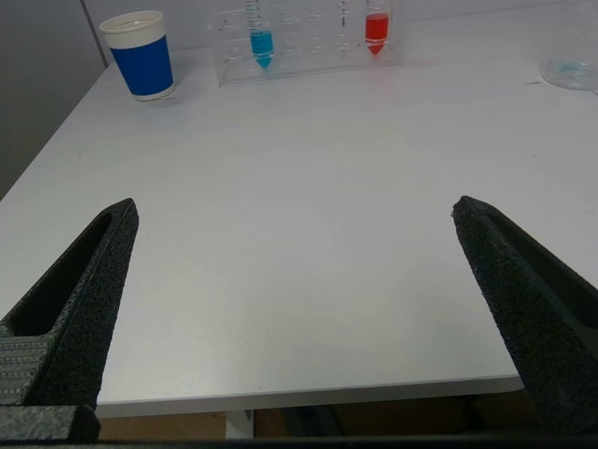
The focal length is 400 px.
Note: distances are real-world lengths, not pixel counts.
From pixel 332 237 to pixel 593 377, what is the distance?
0.232m

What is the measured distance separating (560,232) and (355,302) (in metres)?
0.154

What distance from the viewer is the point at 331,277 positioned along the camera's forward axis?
27.4 centimetres

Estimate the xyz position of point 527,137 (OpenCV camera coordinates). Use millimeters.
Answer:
(207, -79, 380)

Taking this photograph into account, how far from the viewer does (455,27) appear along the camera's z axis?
61.8cm

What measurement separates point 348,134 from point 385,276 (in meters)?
0.187

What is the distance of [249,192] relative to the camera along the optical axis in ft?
1.154

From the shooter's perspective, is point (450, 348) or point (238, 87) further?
point (238, 87)

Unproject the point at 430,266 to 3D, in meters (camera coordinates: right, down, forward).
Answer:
(0.087, 0.028, 0.274)

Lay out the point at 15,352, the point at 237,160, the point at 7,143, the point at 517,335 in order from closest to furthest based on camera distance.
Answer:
the point at 15,352 → the point at 517,335 → the point at 237,160 → the point at 7,143

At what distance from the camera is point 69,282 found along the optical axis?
0.085 metres

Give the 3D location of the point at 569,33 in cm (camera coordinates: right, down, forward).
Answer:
(28.2, -19.9, 43.8)

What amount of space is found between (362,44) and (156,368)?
0.493 metres

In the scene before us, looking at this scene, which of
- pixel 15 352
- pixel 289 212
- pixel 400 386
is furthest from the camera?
pixel 289 212

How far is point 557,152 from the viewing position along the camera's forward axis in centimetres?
35.9

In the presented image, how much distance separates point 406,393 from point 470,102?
1.089 feet

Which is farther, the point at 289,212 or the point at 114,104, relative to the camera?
the point at 114,104

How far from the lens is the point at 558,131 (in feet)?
1.255

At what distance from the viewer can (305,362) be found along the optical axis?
0.229 metres

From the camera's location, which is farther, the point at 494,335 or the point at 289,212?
the point at 289,212

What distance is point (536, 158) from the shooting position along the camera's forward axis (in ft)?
1.167

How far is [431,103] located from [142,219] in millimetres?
322

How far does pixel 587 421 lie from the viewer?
0.073 metres
